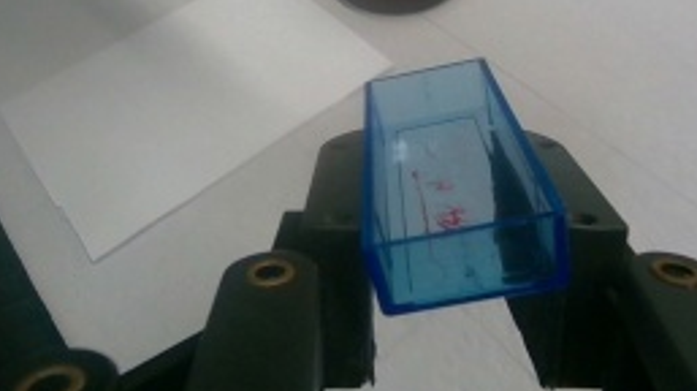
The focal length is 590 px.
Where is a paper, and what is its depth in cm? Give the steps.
Position in the image: (166, 109)
Edges: (44, 186), (315, 5)
Apparent span = √((315 − 44)² + (186 − 5)²) = 326 px
Real span ≈ 14.6 cm
Depth = focal length × real span / apparent span = 590 × 14.6 / 326 = 26.4 cm
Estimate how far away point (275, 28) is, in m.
0.29
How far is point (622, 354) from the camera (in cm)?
7.2
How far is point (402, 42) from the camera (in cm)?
27.6
